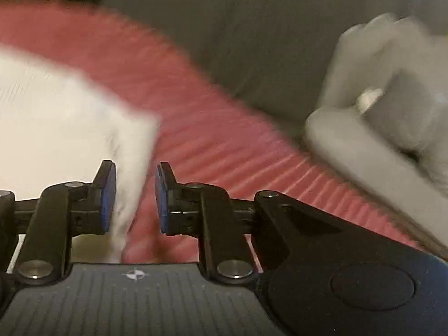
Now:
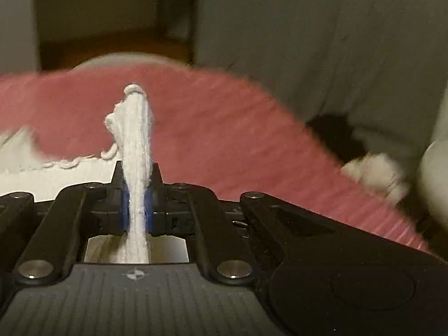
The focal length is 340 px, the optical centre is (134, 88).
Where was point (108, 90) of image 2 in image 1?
[31, 13]
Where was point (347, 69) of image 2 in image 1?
[239, 53]
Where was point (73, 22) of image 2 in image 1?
out of view
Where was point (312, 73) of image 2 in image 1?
[205, 55]
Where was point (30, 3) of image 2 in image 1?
out of view
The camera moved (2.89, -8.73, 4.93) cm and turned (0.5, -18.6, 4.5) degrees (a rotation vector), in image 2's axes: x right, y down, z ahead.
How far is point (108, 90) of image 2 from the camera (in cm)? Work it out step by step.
Match in image 1: (31, 13)
Lens distortion: too large to triangulate
Depth: about 37.9 cm
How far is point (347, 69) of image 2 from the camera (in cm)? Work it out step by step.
Match in image 1: (239, 53)
Lens distortion: too large to triangulate
Depth: about 84.6 cm
